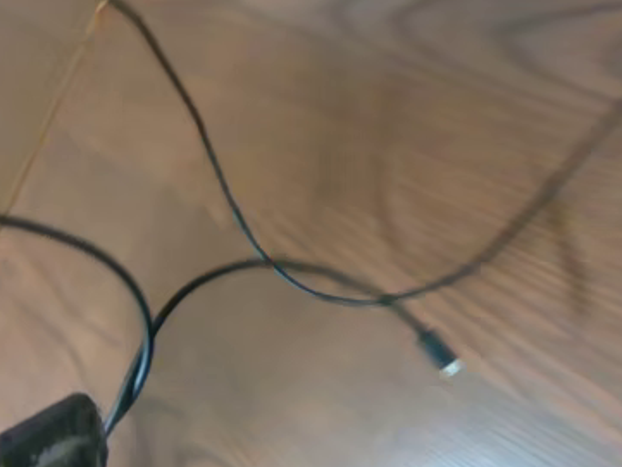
the spot at column 385, row 331 depth from viewpoint: 43.9 centimeters.
estimated depth of the spot at column 354, row 381: 44.5 centimeters.
3D dist the spot at column 410, row 316 to the small bright-tipped plug @ column 435, row 361: 4.0 centimeters.
